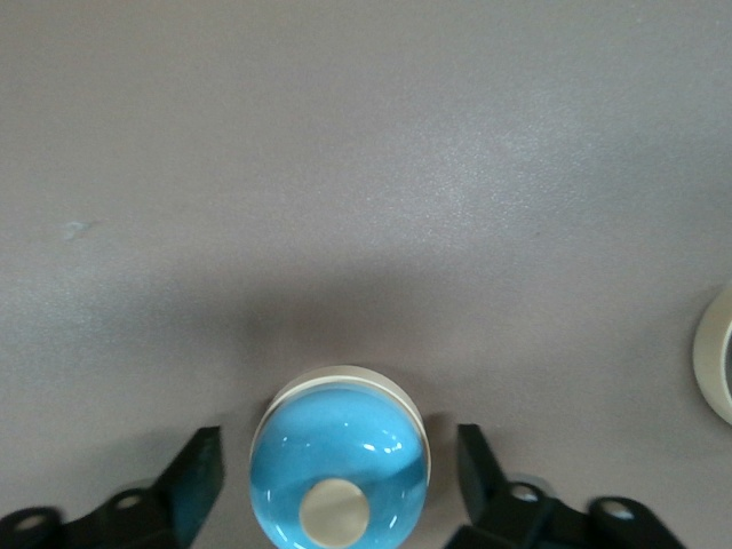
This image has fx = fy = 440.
How far is the bell near (340, 458) from where the picture was taken?
A. 6.5 centimetres B. 12.3 centimetres
Answer:
B.
What's the range from the camera to pixel (323, 41)?
A. 68.4 centimetres B. 32.6 centimetres C. 15.5 centimetres
Answer:
C.
Estimate how far from the lens pixel (102, 373) is.
A. 16.2 centimetres B. 9.0 centimetres
Answer:
A.
How far is pixel (223, 29) from me, looking through this camera?
A. 15.5 centimetres B. 29.0 centimetres
Answer:
A.
does pixel (535, 326) exceed 7 centimetres in distance from the camera
A. Yes B. No
Answer:
A.
Find the distance between pixel (154, 372) and the camera.
A. 16.2 centimetres B. 31.9 centimetres C. 8.2 centimetres D. 4.2 centimetres
Answer:
A.
